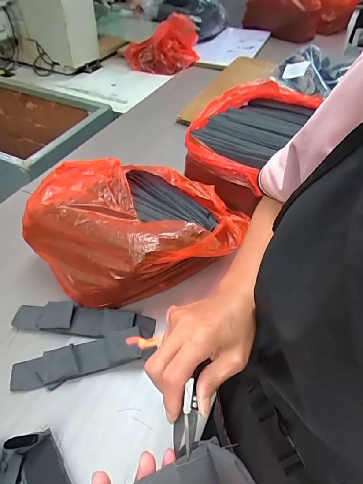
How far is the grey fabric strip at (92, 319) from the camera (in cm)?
48.8
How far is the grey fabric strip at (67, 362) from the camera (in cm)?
45.0
